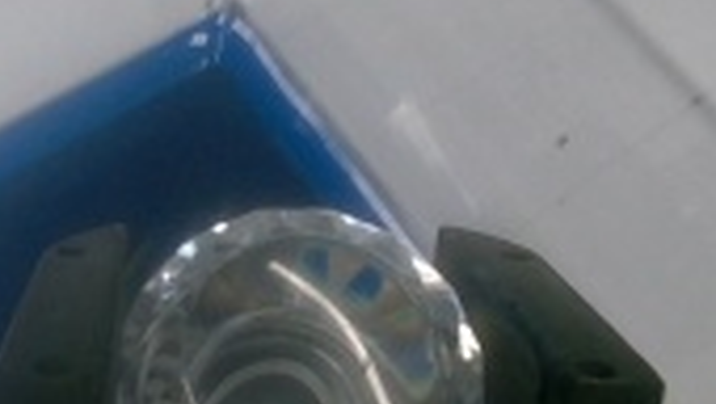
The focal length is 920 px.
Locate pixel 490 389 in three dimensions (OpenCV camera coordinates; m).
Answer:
(0.012, 0.018, 0.088)

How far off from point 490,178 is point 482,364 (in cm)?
10.3

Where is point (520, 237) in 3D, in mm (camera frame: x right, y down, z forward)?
(30, 7, 183)

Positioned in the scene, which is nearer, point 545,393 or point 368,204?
point 545,393

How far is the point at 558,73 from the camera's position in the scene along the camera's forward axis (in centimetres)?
20.0

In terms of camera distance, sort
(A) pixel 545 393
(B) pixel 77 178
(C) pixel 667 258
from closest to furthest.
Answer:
(A) pixel 545 393, (B) pixel 77 178, (C) pixel 667 258

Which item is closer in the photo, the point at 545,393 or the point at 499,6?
the point at 545,393

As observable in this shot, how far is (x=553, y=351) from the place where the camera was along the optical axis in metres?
0.081

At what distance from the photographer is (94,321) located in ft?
0.267

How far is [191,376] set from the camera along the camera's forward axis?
83mm

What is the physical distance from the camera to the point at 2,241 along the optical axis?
0.152 metres

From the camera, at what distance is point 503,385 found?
0.086m

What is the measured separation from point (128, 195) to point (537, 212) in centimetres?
7.9

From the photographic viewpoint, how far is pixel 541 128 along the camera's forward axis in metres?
0.194

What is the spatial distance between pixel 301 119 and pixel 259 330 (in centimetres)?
8.7

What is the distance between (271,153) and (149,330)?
8.7 cm

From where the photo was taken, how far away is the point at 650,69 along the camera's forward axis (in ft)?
0.669

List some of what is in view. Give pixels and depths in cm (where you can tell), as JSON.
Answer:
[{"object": "faceted crystal-topped stamp", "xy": [296, 385], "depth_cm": 8.5}, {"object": "open clear case", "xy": [667, 90]}]
